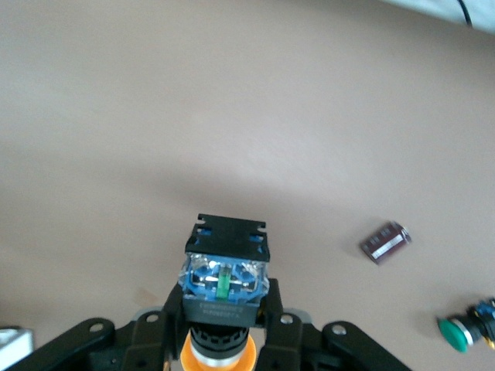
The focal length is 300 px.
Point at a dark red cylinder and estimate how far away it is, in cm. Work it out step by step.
Pixel: (385, 243)
Endpoints: (365, 254), (404, 227)
Span in the image = √((404 − 365)² + (254 − 227)²) = 47 px
Real span ≈ 5.6 cm
Distance from the camera = focal length × real span / span in the image = 300 × 5.6 / 47 = 35.7 cm
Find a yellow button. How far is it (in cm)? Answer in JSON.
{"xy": [225, 266], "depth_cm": 12.7}
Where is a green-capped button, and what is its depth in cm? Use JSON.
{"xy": [464, 331], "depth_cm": 35.7}
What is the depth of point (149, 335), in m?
0.11
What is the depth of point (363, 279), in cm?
38.4
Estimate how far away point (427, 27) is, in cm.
36.3
